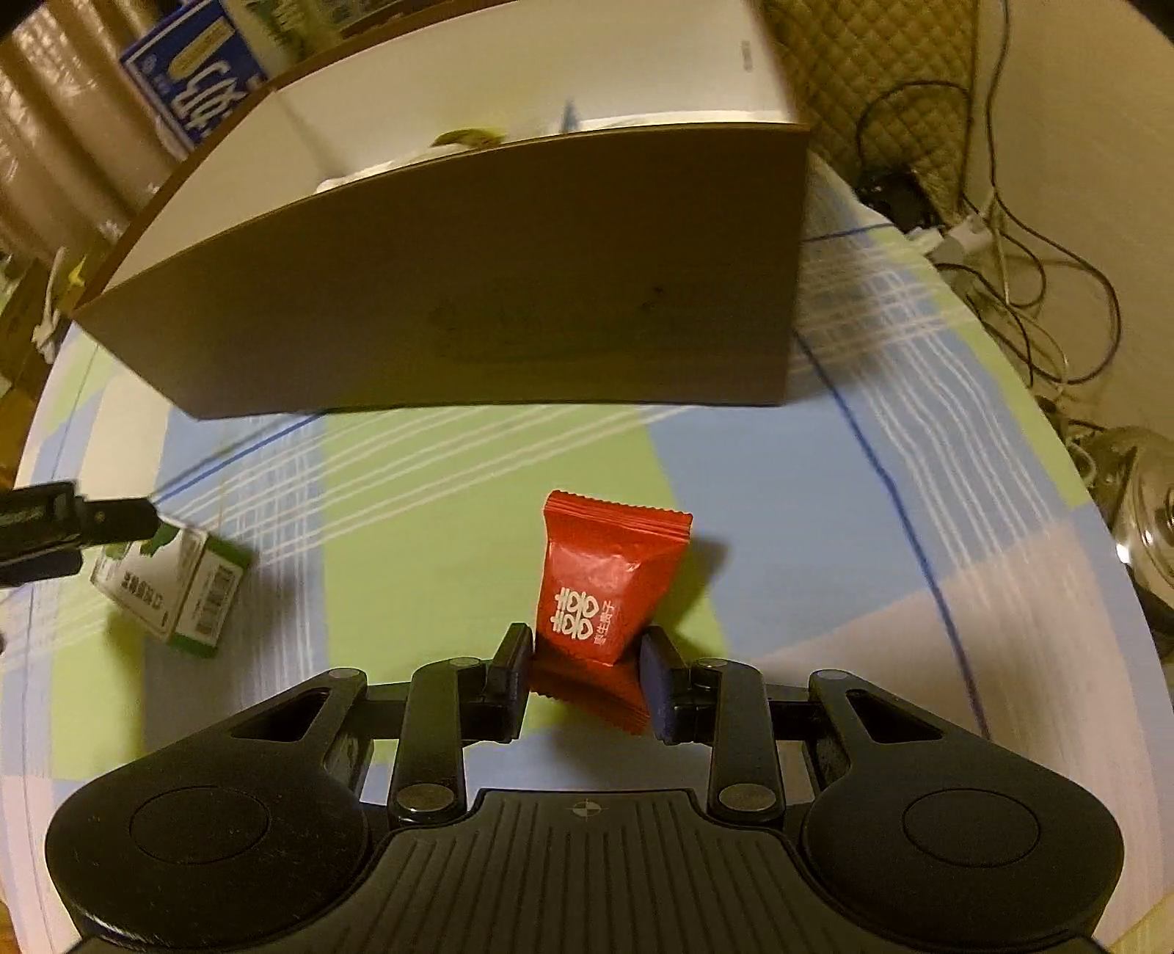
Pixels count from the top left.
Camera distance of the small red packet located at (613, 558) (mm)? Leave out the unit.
140
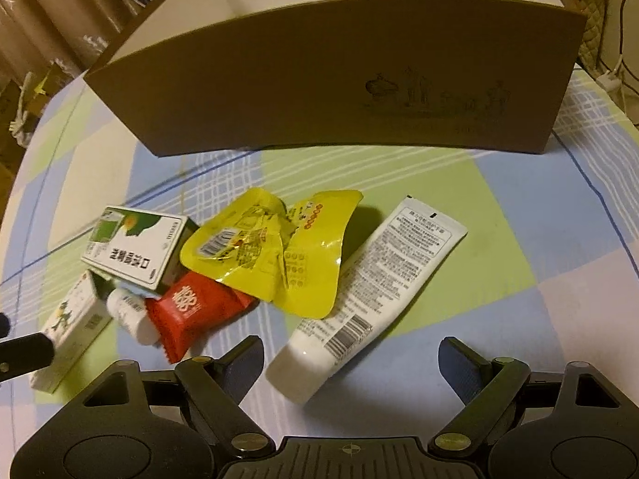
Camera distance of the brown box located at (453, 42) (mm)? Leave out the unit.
146
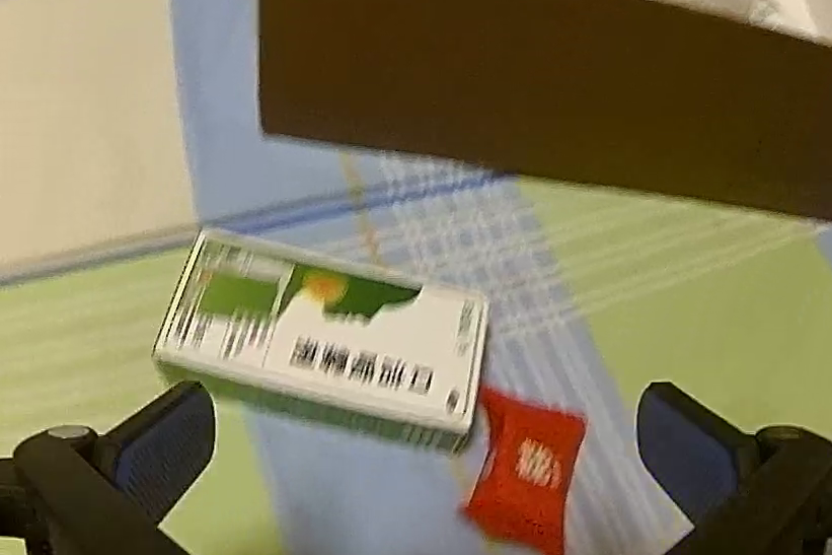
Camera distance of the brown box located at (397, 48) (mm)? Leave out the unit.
286
